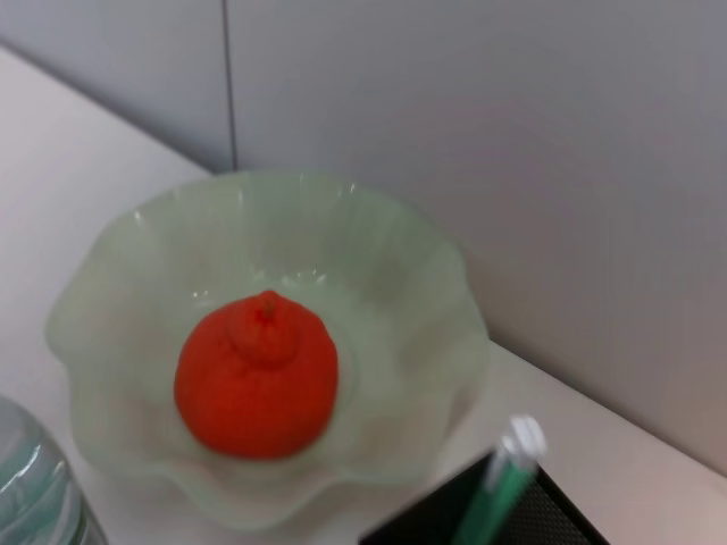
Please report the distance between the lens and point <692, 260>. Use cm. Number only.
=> 32.3
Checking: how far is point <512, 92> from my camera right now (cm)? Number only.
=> 32.7
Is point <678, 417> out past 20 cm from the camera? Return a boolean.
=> True
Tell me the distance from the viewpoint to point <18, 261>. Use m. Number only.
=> 0.431
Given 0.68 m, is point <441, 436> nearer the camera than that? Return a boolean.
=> True
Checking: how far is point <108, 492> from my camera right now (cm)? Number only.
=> 34.0
